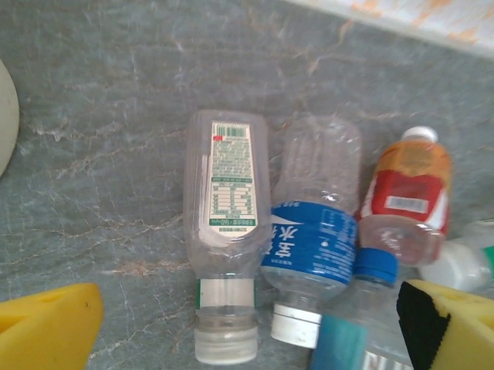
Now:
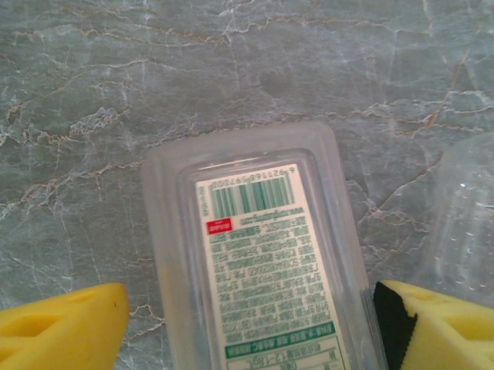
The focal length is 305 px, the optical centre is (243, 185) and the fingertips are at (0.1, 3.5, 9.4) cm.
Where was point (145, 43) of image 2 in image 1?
[135, 90]
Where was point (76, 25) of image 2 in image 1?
[98, 81]
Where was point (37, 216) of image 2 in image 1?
[78, 176]
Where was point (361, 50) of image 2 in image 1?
[248, 93]
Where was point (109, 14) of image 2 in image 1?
[116, 77]
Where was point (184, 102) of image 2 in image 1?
[157, 119]
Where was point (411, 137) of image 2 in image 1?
[277, 134]
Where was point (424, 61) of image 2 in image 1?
[280, 98]
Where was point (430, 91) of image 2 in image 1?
[285, 112]
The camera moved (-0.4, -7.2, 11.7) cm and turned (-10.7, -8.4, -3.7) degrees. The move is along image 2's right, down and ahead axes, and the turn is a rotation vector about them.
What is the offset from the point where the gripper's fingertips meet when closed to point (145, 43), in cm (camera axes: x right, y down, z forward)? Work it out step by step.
In image 1: (135, 90)
Lens distortion: small
Corrected for the turn = (135, 90) rotated by (10.7, 8.4, 3.7) degrees = (185, 22)
Parallax in x = 185 - 145 = 40 px
Pixels from centre = 185 - 243 = -58 px
Depth = (focal length * move right - pixels from centre * move ahead) / parallax = (305 * (-0.4) - (-58) * 11.7) / 40 = (-122 - (-678.6)) / 40 = 556.6 / 40 = 13.9 cm
Right of the camera = (x - centre x) * depth / focal length = (145 - 243) * 13.9 / 305 = -4.5 cm
Down from the camera = (y - centre y) * depth / focal length = (43 - 185) * 13.9 / 305 = -6.5 cm
Offset = (right, down, depth) - fingertips = (-4.5, -6.5, 13.9) - (0.1, 3.5, 9.4) = (-4.6, -10.0, 4.5) cm
If I closed now, would that point be between the fingertips? no
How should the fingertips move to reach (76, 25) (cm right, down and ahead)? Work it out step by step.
In image 1: (98, 81)
Lens distortion: small
Corrected for the turn = (98, 81) rotated by (10.7, 8.4, 3.7) degrees = (149, 12)
Parallax in x = 149 - 76 = 73 px
Pixels from centre = 149 - 243 = -94 px
Depth = (focal length * move right - pixels from centre * move ahead) / parallax = (305 * (-0.4) - (-94) * 11.7) / 73 = (-122 - (-1099.8)) / 73 = 977.8 / 73 = 13.4 cm
Right of the camera ≈ -7.4 cm
Down from the camera ≈ -7.2 cm
Offset = (right, down, depth) - fingertips = (-7.4, -7.2, 13.4) - (0.1, 3.5, 9.4) = (-7.5, -10.7, 4.0) cm
If I closed now, would that point be between the fingertips? no
